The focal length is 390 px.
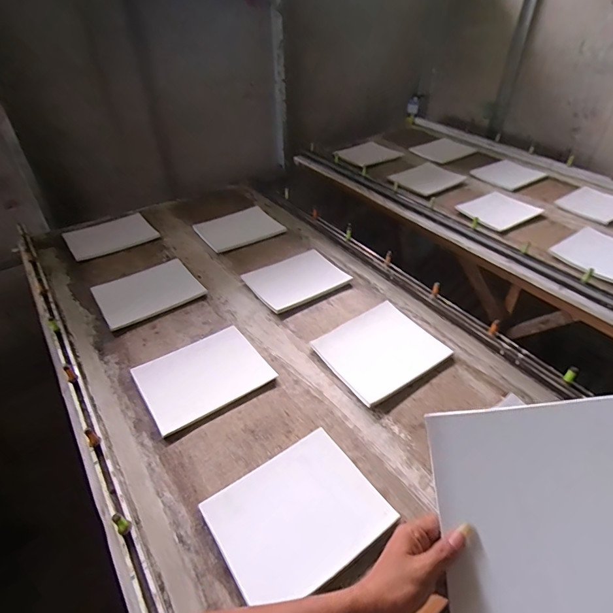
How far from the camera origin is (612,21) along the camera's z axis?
152.4cm

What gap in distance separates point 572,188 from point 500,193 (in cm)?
30.3

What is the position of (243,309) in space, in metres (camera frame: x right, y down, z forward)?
(-0.169, 0.008, 1.058)

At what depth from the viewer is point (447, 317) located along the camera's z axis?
40.28 inches

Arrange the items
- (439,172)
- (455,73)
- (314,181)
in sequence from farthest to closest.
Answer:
(455,73) → (314,181) → (439,172)

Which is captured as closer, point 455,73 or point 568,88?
point 568,88

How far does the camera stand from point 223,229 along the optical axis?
1.283 m

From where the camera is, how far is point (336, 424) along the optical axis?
2.668 ft

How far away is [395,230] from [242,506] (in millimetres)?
1576

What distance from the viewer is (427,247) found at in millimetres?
1995

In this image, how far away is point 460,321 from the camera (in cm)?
100.4

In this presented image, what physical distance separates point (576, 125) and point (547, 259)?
979 millimetres

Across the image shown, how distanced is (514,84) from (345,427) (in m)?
1.926

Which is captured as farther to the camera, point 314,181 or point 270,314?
point 314,181

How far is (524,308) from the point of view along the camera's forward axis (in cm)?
129.7

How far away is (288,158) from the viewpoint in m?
2.026

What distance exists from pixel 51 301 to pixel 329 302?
2.369ft

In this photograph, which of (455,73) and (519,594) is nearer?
(519,594)

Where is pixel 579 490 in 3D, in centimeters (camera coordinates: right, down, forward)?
(28.5, 19.2, 41.3)

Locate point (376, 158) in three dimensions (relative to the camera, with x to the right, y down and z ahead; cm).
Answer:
(28.9, -61.5, 163.9)

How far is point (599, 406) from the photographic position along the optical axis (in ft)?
1.345

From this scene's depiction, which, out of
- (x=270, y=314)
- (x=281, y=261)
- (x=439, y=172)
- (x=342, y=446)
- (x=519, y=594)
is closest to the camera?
(x=519, y=594)

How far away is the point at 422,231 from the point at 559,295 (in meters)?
0.910
